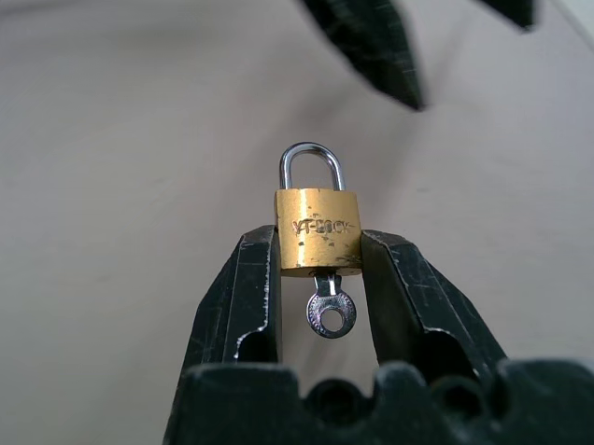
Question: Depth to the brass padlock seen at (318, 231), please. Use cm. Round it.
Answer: I'd estimate 10 cm.

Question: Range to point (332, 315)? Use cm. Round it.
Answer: It's about 9 cm away.

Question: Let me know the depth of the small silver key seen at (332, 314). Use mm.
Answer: Approximately 94 mm.

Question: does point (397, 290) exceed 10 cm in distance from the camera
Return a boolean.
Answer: False

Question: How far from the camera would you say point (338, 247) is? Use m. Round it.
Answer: About 0.10 m from the camera.

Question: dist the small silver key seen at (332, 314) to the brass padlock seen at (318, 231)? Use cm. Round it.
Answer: Estimated: 2 cm.

